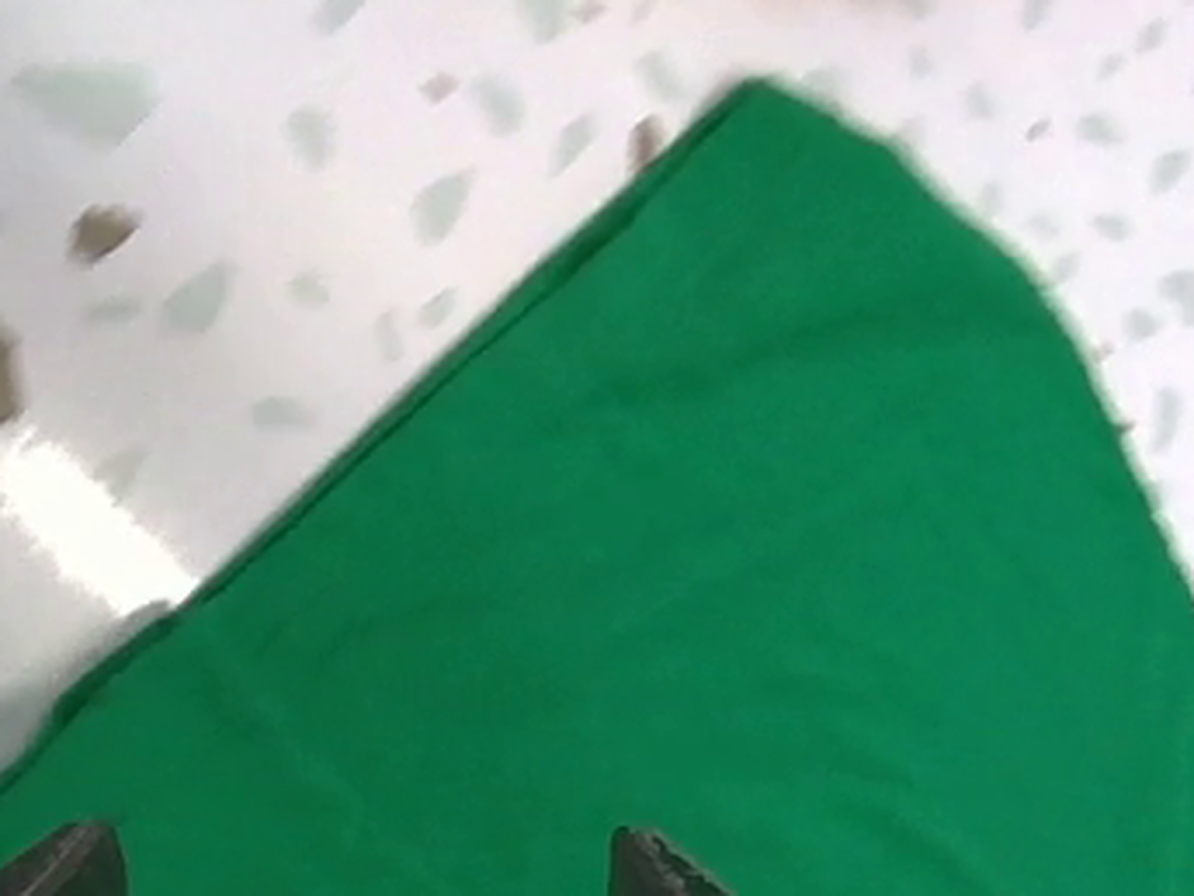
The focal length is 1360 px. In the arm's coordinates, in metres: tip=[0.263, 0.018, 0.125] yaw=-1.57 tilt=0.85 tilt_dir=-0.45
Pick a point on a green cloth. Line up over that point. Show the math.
Green cloth: at (754, 550)
Where the gripper would land: (101, 702)
Error right in the picture ≈ 0.156 m
Error up in the picture ≈ 0.027 m
Picture right, in the arm's axes = (cos(yaw), sin(yaw)) = (cos(-1.57), sin(-1.57)) = (0.001, -1.000)
Picture up, in the arm's axes = (-sin(yaw), cos(yaw)) = (1.000, 0.001)
Move = error right · picture right + error up · picture up = 0.156 · (0.001, -1.000) + 0.027 · (1.000, 0.001) = (0.027, -0.156) m
Goal = tip + move = (0.263, 0.018) + (0.027, -0.156) = (0.290, -0.138) m
Distance to move = √(0.027² + (-0.156)²) = 0.158 m
Already lined up (within 0.02 m)? 0.158 ≥ 0.02, so no
